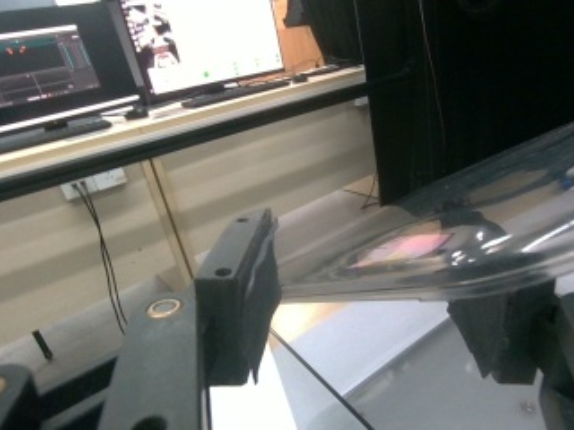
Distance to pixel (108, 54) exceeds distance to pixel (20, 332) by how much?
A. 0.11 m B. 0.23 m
B.

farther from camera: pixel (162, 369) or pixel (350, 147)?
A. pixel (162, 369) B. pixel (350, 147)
B.

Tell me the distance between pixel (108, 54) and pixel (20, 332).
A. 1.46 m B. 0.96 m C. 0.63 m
B.

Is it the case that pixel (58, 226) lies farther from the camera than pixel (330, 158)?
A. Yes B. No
B.

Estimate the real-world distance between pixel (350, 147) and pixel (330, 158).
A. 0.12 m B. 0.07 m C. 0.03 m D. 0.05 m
A.

